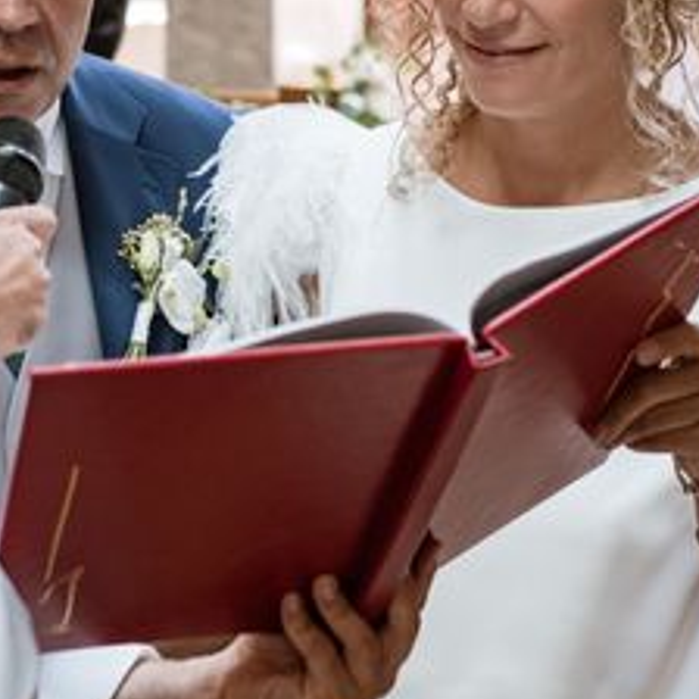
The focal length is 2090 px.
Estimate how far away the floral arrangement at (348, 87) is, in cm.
399.4
